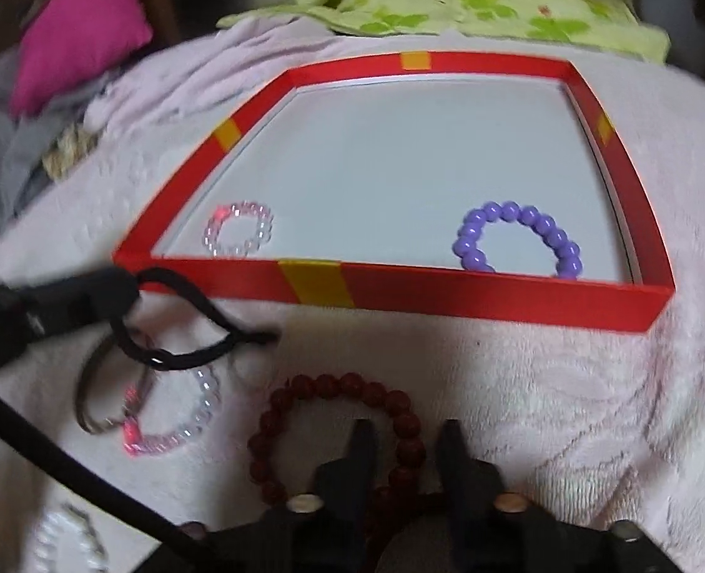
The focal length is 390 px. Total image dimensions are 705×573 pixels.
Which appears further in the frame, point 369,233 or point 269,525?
point 369,233

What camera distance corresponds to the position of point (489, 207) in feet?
0.56

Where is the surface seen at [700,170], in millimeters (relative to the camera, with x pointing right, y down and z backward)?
(250, -98, -187)

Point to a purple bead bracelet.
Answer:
[518, 237]

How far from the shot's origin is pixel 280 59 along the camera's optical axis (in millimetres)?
477

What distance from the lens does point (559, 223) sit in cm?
16.7

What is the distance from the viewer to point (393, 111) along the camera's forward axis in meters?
0.27

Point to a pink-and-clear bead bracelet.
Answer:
(172, 422)

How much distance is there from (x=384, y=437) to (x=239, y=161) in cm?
23.1

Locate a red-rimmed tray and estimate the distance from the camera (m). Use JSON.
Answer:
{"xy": [459, 293], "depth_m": 0.135}

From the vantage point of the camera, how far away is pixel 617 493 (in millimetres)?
87

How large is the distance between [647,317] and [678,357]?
2.6 centimetres

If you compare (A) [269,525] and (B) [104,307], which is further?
(B) [104,307]

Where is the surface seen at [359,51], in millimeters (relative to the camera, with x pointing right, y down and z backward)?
(0, -333, -471)

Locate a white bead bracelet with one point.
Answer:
(65,572)

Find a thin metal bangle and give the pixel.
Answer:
[82, 395]

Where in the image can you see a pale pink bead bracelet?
(238, 228)

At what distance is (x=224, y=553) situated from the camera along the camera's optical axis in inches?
2.55

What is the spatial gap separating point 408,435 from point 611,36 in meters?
0.61

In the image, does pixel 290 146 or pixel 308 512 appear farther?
pixel 290 146

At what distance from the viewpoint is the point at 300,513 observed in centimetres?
7.2

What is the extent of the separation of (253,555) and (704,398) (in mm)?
162

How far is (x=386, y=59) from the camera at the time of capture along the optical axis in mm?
311
